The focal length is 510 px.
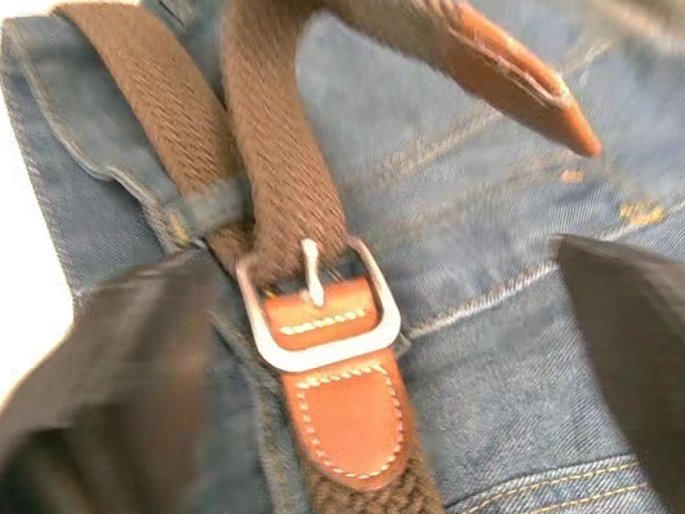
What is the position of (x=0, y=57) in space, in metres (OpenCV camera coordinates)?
(-0.129, -0.075, 0.187)

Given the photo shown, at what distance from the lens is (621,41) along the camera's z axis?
0.25 m

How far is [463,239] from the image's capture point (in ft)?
0.59

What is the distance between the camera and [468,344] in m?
0.15

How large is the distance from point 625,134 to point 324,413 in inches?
7.37

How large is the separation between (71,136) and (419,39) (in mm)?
123

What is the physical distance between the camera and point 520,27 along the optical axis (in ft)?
0.83

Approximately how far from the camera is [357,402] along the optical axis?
0.12 metres

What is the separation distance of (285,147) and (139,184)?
0.05 metres

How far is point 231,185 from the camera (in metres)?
0.15

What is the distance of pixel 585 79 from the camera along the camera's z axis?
0.24 meters

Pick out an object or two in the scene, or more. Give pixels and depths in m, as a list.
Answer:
- silver buckle (312, 273): 0.135 m

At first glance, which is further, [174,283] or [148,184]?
[148,184]

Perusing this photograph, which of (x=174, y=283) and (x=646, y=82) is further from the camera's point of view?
(x=646, y=82)

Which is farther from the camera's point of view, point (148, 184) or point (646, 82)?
point (646, 82)

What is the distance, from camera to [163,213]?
0.15 metres

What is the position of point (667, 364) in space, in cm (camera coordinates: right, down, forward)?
(4.4, 1.5, 6.9)

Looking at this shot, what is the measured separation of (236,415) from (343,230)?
0.186ft
